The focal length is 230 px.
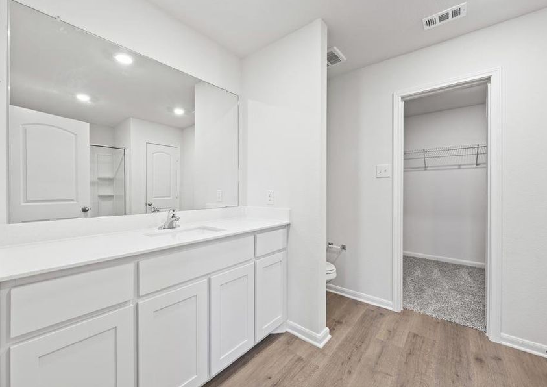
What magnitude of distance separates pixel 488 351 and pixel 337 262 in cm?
129

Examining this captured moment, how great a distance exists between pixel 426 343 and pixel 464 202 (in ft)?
8.72

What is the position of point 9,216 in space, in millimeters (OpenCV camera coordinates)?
(-1263, 110, 1120)

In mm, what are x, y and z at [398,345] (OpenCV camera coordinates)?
(914, 1118, 1715)

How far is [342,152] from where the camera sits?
2545mm

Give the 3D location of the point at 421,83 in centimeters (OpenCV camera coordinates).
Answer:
(132, -98, 208)

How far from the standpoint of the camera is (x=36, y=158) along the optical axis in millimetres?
1191

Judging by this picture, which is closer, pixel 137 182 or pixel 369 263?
pixel 137 182

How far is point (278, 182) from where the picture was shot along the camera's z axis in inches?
78.3

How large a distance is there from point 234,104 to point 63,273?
182cm

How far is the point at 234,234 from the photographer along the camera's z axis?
1422 mm

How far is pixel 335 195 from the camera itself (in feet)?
8.54

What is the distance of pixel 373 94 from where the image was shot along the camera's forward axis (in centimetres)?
233

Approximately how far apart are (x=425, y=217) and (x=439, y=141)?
1.22 meters

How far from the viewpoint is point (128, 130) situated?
1551 mm

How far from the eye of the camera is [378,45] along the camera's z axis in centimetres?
204

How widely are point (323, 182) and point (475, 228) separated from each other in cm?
309

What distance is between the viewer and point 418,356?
161cm

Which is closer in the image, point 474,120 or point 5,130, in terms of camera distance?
point 5,130

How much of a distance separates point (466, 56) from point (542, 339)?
7.04 ft

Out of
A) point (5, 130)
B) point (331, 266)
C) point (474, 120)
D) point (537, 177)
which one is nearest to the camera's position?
point (5, 130)

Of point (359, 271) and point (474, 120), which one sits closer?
point (359, 271)

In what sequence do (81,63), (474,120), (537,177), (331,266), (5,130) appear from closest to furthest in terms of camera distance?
(5,130), (81,63), (537,177), (331,266), (474,120)
